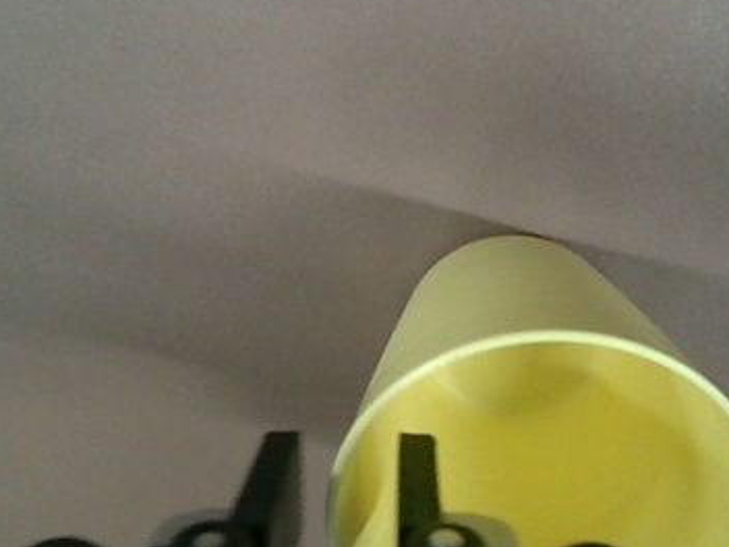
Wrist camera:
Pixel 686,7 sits 18.1 centimetres from the camera.
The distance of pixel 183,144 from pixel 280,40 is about 3.7 centimetres.
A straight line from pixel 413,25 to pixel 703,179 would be 8.1 centimetres long.
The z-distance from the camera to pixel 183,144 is 20.5 centimetres.
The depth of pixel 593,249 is 20.4 centimetres.
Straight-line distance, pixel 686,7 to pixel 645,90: 2.1 centimetres.
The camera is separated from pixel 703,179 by 19.5 centimetres.
